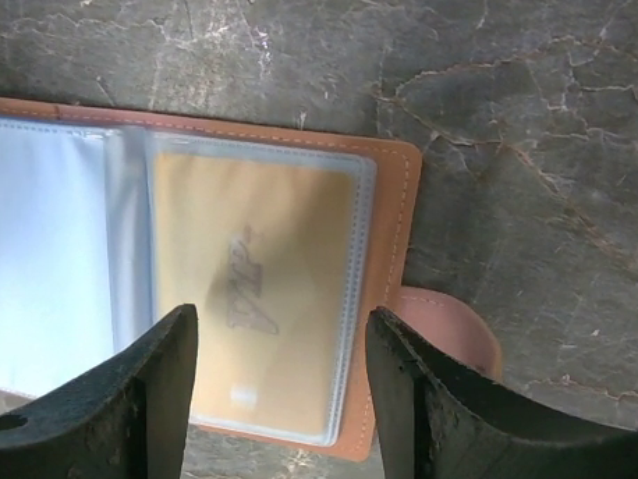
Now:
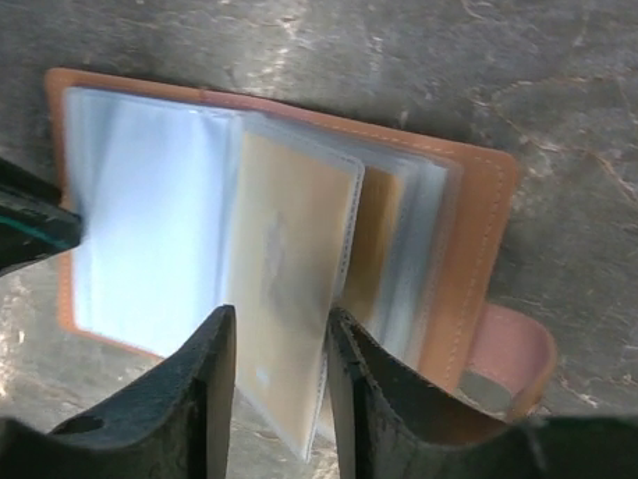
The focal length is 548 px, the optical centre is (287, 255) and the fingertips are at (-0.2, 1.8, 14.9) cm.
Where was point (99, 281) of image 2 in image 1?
out of view
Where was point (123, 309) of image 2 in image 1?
[19, 356]
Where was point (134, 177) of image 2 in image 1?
[12, 209]
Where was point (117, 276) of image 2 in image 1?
[7, 321]
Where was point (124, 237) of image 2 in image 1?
[7, 275]
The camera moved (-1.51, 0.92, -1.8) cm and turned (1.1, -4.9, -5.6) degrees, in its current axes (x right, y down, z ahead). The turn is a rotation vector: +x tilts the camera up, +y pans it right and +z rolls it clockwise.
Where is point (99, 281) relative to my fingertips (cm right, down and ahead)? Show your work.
Match in image 1: out of view, so can't triangulate
Estimated depth: about 21.0 cm
Right of the camera = (x - centre x) * depth / focal length = (99 - 287) * 21.0 / 548 = -7.2 cm
Down from the camera = (y - centre y) * depth / focal length = (281 - 255) * 21.0 / 548 = 1.0 cm
Offset = (right, down, depth) - fingertips = (-7.2, 1.0, 21.0) - (-0.2, 1.8, 14.9) = (-7.0, -0.8, 6.1) cm
Between the fingers? no
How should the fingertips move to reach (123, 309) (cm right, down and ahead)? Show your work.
Match in image 1: (19, 356)
Lens distortion: small
Corrected for the turn = (19, 356) rotated by (-1.1, 4.9, 5.6) degrees = (65, 339)
Disparity in x = 65 - 123 = -58 px
Pixels from centre = 65 - 287 = -222 px
Depth = (focal length * move right - pixels from centre * move ahead) / disparity = (548 * (-1.51) - (-222) * (-1.8)) / (-58) = (-827.48 - 399.6) / (-58) = -1227.08 / (-58) = 21.2 cm
Right of the camera = (x - centre x) * depth / focal length = (123 - 287) * 21.2 / 548 = -6.3 cm
Down from the camera = (y - centre y) * depth / focal length = (309 - 255) * 21.2 / 548 = 2.1 cm
Offset = (right, down, depth) - fingertips = (-6.3, 2.1, 21.2) - (-0.2, 1.8, 14.9) = (-6.1, 0.3, 6.3) cm
Between the fingers? no
